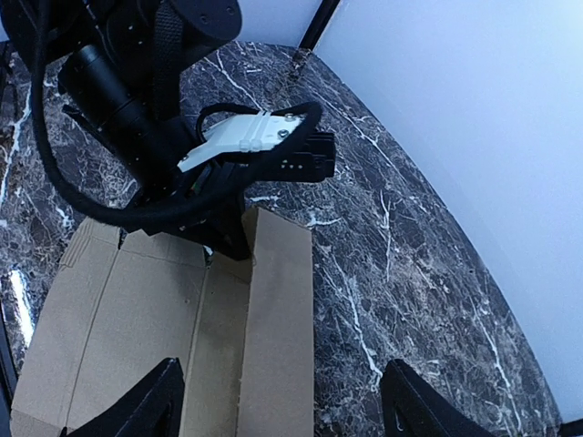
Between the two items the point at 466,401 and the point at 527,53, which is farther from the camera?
the point at 527,53

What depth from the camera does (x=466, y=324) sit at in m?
0.414

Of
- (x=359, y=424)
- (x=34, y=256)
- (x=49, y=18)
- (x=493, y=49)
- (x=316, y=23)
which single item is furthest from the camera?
(x=316, y=23)

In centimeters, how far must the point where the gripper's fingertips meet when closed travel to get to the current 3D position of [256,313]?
9.5

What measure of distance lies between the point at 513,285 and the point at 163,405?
0.663 meters

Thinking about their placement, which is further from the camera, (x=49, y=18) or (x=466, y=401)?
(x=466, y=401)

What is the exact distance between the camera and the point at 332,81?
26.68 inches

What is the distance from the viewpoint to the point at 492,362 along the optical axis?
392mm

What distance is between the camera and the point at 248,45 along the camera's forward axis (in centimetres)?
62.5

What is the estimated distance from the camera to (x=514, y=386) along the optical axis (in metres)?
0.382

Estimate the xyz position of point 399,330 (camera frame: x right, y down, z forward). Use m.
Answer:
(0.146, 0.140, 0.357)

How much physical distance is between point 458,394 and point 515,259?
317 millimetres

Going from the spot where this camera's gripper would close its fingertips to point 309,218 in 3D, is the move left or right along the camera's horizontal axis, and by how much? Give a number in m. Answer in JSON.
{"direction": "right", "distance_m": 0.033}

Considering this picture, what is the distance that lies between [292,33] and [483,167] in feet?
1.915

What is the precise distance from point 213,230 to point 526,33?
614 millimetres

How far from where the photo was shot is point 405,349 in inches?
13.59

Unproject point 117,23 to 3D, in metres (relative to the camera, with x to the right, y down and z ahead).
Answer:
(-0.083, -0.099, 0.120)

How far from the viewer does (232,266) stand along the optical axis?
31.4 centimetres

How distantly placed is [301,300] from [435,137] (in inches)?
21.13

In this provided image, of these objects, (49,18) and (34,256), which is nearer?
(49,18)

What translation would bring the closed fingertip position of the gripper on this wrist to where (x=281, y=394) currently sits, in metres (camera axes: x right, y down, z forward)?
(-0.001, 0.050, 0.069)

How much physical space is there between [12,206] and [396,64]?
2.404 ft

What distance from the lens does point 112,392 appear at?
203 mm

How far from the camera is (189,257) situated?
304mm

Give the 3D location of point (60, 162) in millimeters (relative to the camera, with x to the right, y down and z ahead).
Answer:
(-258, -66, 295)

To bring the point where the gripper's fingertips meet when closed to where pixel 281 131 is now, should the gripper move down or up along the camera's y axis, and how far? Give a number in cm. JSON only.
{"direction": "up", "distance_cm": 10.3}

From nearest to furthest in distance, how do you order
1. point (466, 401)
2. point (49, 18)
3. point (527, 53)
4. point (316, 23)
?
point (49, 18) → point (466, 401) → point (527, 53) → point (316, 23)
